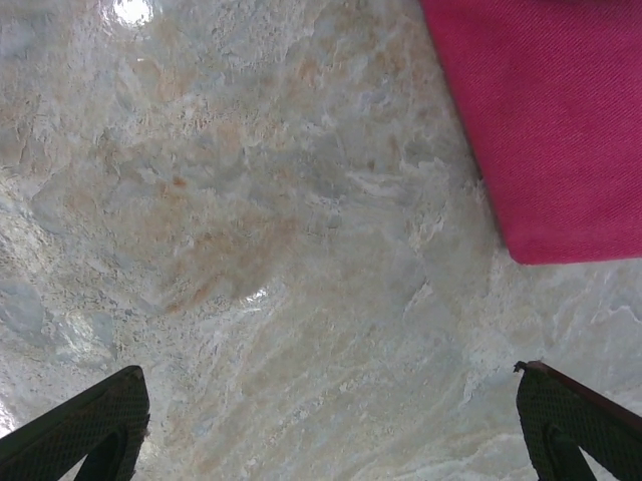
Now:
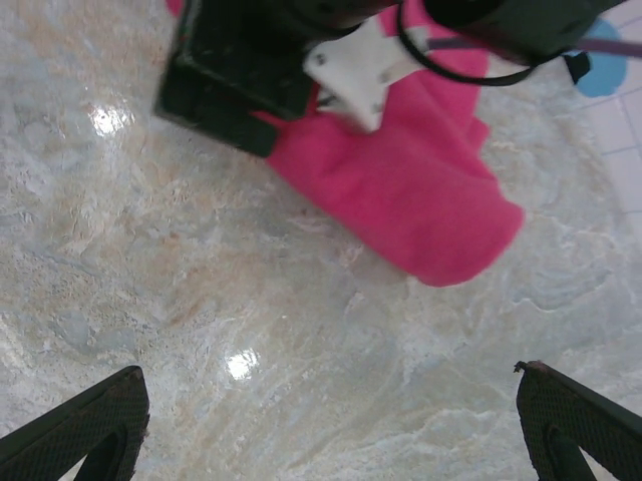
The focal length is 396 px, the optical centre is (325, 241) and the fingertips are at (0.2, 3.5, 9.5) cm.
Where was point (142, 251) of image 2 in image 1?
[130, 201]
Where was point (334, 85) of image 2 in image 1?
out of view
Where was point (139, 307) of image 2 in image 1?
[121, 284]
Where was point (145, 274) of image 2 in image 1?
[133, 236]
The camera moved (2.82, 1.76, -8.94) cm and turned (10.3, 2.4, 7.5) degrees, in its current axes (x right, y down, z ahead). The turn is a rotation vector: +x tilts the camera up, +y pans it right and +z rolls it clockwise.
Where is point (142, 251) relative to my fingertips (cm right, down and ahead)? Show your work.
Same point in image 1: (130, 201)
Lens distortion: small
Without the rotation = (130, 201) rotated by (-10.3, -2.4, -7.5) degrees = (109, 300)
Disparity in y = 300 - 251 = 49 px
Pixels from centre = 300 - 241 = 59 px
Depth = (focal length * move down - pixels from centre * move ahead) / disparity = (396 * 1.76 - 59 * (-8.94)) / 49 = (696.96 - (-527.46)) / 49 = 1224.42 / 49 = 25.0 cm
Right of the camera = (x - centre x) * depth / focal length = (142 - 325) * 25.0 / 396 = -11.6 cm
Down from the camera = (y - centre y) * depth / focal length = (251 - 241) * 25.0 / 396 = 0.6 cm
Offset = (right, down, depth) - fingertips = (-11.6, 0.6, 25.0) - (0.2, 3.5, 9.5) = (-11.8, -2.9, 15.5) cm
If I closed now, would that point be between the fingertips? no
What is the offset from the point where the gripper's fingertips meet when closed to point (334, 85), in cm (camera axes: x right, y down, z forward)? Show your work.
Same point in image 1: out of view, so can't triangulate
Depth by eye ~ 21.4 cm
Right of the camera = (x - centre x) * depth / focal length = (334 - 325) * 21.4 / 396 = 0.5 cm
Down from the camera = (y - centre y) * depth / focal length = (85 - 241) * 21.4 / 396 = -8.4 cm
Offset = (right, down, depth) - fingertips = (0.5, -8.4, 21.4) - (0.2, 3.5, 9.5) = (0.3, -11.9, 11.9) cm
If I closed now, would that point be between the fingertips? no
